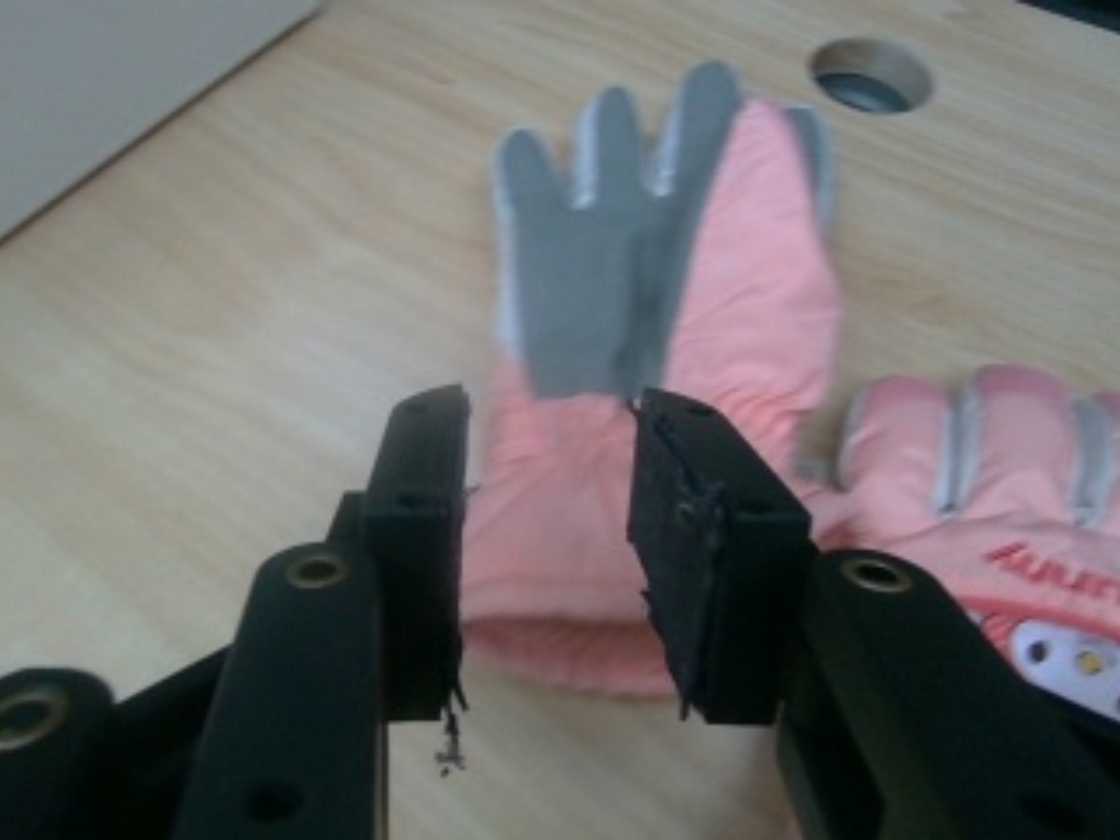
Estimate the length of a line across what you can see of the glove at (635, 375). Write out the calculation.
Actual span ~ 8.5 cm
Edges: (498, 364), (822, 392)
Span in the image = sqrt((822 - 498)**2 + (392 - 364)**2) = 325 px
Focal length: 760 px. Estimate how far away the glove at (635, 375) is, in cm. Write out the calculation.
Distance from the camera = focal length * actual span / span in the image = 760 * 8.5 / 325 = 19.9 cm
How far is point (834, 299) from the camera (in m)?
0.198
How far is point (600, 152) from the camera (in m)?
0.259
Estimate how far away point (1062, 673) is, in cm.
15.5
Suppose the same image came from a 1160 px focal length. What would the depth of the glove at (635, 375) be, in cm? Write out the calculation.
Distance from the camera = focal length * actual span / span in the image = 1160 * 8.5 / 325 = 30.3 cm
